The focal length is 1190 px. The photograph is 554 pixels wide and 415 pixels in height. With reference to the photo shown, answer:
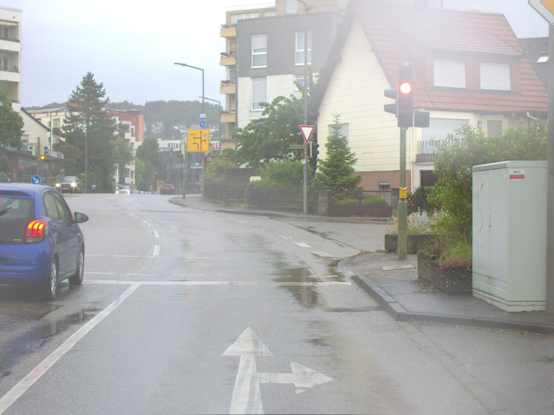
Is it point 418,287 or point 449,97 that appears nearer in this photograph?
point 418,287

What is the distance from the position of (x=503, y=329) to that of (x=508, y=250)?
1.13 m

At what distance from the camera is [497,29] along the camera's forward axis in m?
53.2

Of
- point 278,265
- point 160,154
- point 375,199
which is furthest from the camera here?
point 160,154

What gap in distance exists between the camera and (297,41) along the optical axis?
258 ft

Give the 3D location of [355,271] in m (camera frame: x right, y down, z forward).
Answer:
(1.30, 1.05, 19.54)

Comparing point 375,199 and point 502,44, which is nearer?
point 375,199

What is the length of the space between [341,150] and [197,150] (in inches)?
1216

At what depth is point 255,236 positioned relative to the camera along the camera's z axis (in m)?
78.0

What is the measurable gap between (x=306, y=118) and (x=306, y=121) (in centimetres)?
21

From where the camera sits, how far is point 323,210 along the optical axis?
46925 mm

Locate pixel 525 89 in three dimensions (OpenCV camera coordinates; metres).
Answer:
(10.74, -5.06, 51.22)

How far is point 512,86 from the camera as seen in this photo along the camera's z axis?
50.9 m

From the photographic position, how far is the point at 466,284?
1379cm

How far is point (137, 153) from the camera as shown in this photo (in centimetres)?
7738

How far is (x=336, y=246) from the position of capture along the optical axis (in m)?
26.3

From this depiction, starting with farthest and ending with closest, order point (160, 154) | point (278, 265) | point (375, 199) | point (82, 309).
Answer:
1. point (160, 154)
2. point (375, 199)
3. point (278, 265)
4. point (82, 309)

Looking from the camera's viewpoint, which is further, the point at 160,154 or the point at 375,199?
the point at 160,154

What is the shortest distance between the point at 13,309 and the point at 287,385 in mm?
6237

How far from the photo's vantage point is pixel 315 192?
4700cm

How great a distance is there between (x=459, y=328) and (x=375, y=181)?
39.2 metres

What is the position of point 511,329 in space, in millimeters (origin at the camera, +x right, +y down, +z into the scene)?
(2236, 1157, 11304)

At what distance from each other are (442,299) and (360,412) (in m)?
6.37
